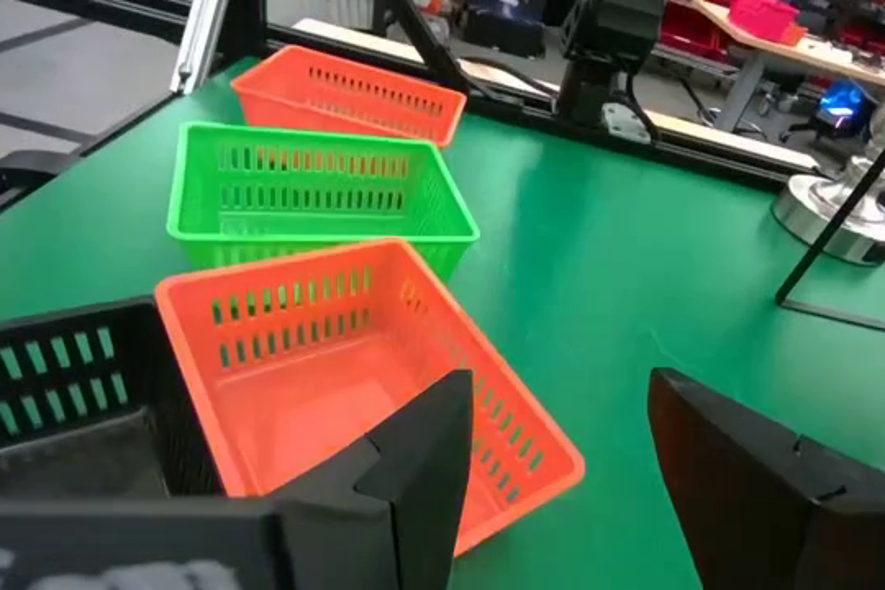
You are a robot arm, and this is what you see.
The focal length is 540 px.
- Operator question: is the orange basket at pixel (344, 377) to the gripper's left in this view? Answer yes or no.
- yes
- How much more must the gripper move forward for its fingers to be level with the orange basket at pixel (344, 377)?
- ~13.8cm
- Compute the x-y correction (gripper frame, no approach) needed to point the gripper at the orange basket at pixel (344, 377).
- 9.2cm to the left, 7.3cm down
